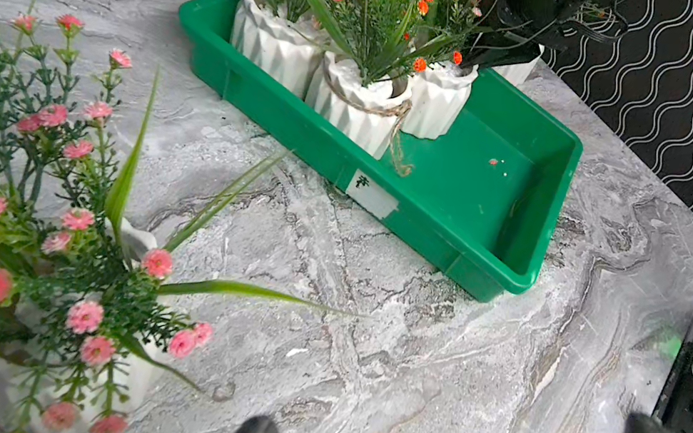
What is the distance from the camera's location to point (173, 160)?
1.390 ft

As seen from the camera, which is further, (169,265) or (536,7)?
(536,7)

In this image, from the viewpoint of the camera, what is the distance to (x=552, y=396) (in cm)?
40.1

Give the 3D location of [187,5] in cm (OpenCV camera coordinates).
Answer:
(-13.1, -17.2, 44.0)

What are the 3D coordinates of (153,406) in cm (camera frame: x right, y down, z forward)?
(-10.9, 10.4, 32.8)

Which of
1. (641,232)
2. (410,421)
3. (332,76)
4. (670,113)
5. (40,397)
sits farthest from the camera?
(670,113)

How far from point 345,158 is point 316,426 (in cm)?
18.9

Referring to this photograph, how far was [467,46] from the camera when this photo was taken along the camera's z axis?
0.458m

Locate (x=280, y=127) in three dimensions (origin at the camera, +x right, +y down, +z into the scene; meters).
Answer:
(-0.054, -0.077, 0.448)

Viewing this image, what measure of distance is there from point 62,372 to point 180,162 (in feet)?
0.769

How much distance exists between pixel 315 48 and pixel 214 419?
272 millimetres

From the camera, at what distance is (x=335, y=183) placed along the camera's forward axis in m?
0.447

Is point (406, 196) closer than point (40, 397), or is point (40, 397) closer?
point (40, 397)

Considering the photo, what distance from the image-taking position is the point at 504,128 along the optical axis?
575 mm

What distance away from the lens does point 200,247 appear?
15.37 inches

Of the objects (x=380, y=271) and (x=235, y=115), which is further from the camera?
(x=235, y=115)

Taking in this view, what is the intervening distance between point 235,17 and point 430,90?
0.611 feet

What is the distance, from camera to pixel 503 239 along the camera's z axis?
1.562 feet

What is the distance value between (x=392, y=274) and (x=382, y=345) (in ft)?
0.200

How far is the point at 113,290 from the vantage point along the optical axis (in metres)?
0.237

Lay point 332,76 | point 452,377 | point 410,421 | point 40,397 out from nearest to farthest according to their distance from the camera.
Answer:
1. point 40,397
2. point 410,421
3. point 452,377
4. point 332,76

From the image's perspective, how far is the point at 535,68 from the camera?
71.1cm

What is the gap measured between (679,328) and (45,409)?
22.24 inches
